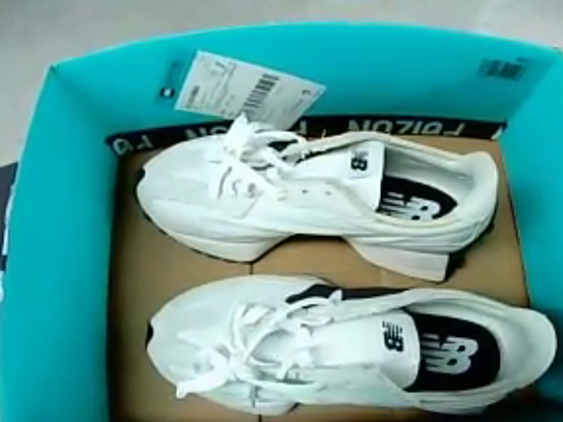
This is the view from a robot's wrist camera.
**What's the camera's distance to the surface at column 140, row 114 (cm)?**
35.2

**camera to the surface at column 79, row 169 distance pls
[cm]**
32.3

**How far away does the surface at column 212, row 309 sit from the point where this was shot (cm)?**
28.7

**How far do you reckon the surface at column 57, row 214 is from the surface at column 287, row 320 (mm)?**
193

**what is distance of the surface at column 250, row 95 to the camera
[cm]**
33.7

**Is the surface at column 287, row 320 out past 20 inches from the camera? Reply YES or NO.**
NO

